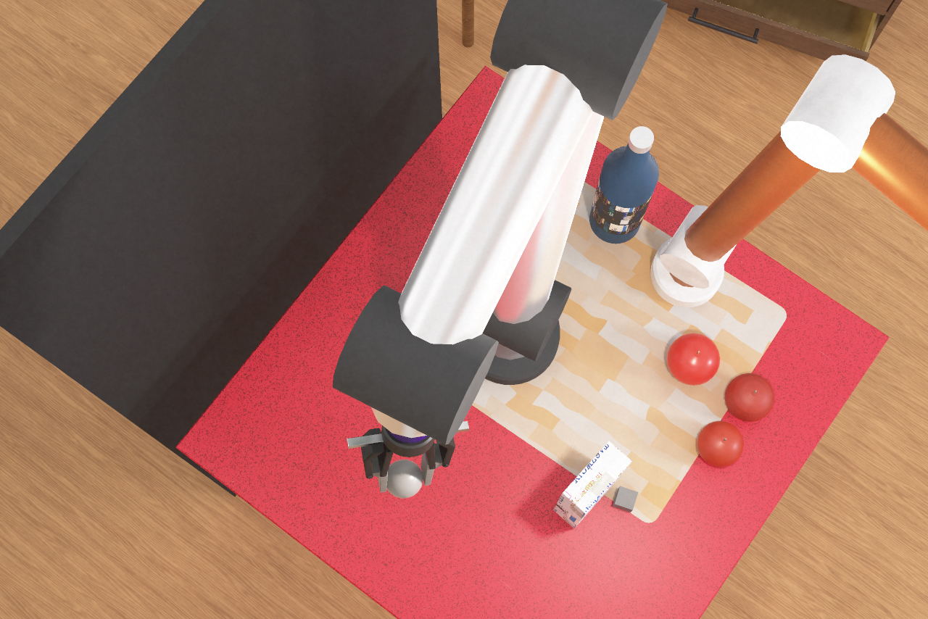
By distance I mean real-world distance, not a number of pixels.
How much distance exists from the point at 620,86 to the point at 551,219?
1.002 feet

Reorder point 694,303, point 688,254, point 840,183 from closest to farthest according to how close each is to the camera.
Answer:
point 688,254 → point 694,303 → point 840,183

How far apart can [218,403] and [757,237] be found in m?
1.490

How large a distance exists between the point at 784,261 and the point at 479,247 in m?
1.871

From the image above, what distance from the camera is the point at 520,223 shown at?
1109 millimetres

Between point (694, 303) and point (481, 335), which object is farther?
point (694, 303)

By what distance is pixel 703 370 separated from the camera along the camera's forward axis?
1745 mm

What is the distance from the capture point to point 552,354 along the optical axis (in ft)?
5.837

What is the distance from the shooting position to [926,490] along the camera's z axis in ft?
8.849

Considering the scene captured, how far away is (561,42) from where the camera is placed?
1051mm

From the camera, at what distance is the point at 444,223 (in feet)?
3.674

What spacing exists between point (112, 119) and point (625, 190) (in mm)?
684

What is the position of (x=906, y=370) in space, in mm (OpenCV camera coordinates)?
(968, 132, 2769)

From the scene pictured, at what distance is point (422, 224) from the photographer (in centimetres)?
187.0

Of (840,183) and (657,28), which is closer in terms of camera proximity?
(657,28)

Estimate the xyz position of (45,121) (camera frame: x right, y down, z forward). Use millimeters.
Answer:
(-971, -436, 2936)

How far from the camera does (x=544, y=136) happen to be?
1.082 m

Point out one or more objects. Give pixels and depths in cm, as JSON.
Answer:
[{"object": "box", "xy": [591, 484], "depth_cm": 158.5}, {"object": "ball", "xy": [404, 478], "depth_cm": 138.0}]
